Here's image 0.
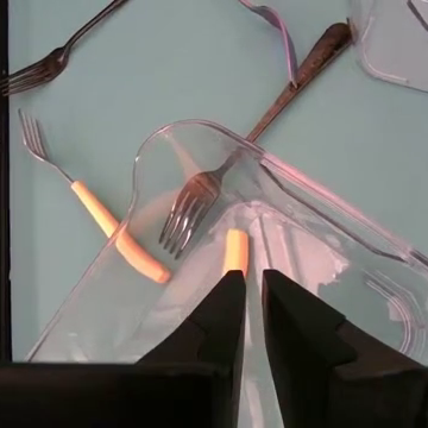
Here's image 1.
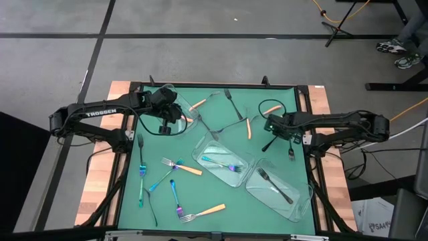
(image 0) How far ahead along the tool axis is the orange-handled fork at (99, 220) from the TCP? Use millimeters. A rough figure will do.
Approx. 176 millimeters.

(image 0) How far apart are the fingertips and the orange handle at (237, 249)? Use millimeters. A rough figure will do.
The orange handle at (237, 249) is 141 millimeters away.

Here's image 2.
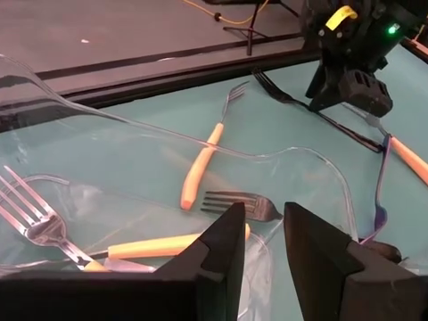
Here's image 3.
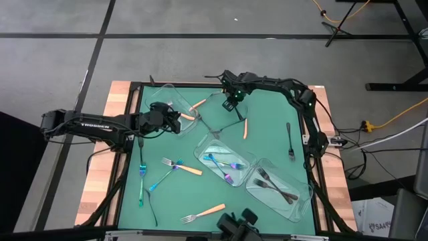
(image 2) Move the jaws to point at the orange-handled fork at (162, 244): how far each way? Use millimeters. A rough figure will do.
66 millimeters to the left and 77 millimeters down in the gripper's frame.

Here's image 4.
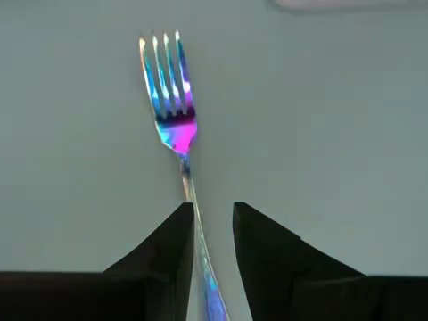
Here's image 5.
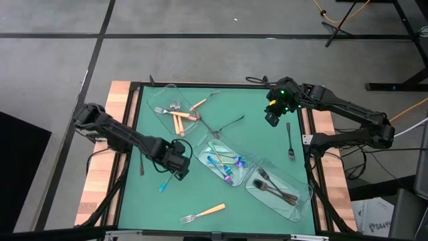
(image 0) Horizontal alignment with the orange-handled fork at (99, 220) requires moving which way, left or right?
I'd say left.

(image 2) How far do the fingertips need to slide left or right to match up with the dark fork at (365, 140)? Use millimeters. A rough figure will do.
Estimate: 164 millimeters to the right.

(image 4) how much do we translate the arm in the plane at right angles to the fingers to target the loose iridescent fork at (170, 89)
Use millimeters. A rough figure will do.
That's 19 millimeters to the left and 39 millimeters up.

